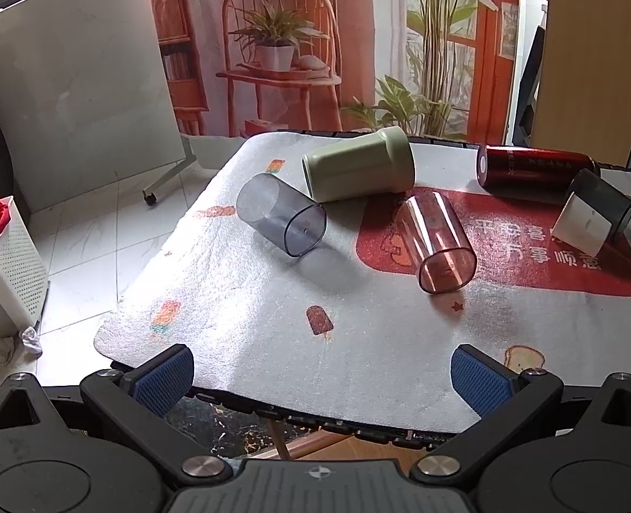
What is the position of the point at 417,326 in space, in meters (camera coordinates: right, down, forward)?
(0.099, 0.068, 0.377)

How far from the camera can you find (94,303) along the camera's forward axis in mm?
1146

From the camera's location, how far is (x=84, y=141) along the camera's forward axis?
5.122ft

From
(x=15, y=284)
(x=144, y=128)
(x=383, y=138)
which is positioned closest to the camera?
(x=383, y=138)

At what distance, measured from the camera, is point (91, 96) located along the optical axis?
1.46 meters

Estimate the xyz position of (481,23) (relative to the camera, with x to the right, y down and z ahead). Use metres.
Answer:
(0.410, -0.579, 0.814)

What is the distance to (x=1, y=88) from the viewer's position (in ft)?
4.01

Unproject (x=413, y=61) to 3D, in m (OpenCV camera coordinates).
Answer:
(0.263, -0.525, 0.970)

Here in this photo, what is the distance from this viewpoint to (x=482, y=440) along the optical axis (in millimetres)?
67

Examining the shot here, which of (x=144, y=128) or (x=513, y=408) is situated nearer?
(x=513, y=408)

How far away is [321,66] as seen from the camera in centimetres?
110.5

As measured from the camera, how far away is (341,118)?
1.19 m

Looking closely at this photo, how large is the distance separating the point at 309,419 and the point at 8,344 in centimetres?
120.0

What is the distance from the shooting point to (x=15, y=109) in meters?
1.31

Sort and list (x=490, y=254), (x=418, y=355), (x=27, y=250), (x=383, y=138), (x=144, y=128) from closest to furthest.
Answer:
(x=418, y=355) < (x=490, y=254) < (x=383, y=138) < (x=27, y=250) < (x=144, y=128)

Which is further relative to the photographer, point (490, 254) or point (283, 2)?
point (283, 2)

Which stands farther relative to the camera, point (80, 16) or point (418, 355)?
point (80, 16)

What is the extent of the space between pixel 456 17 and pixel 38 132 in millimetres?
1704

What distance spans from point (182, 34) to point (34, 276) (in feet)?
3.21

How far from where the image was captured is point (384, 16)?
3.020 feet

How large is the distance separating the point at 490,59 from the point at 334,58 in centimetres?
44.8

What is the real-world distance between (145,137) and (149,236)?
592 millimetres

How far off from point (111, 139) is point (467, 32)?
152.4 cm
